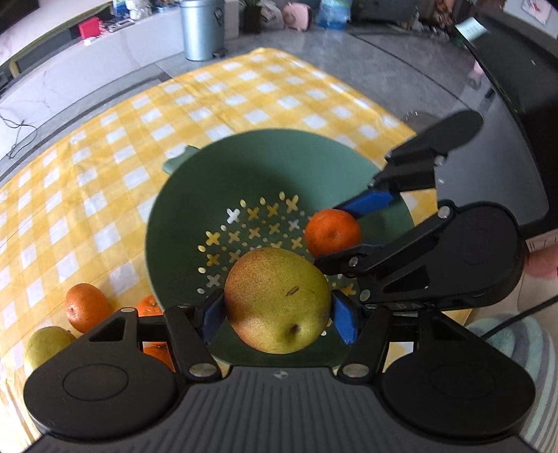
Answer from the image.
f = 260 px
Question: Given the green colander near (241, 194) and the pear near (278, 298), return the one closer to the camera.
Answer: the pear

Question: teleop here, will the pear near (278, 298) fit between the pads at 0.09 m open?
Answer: yes

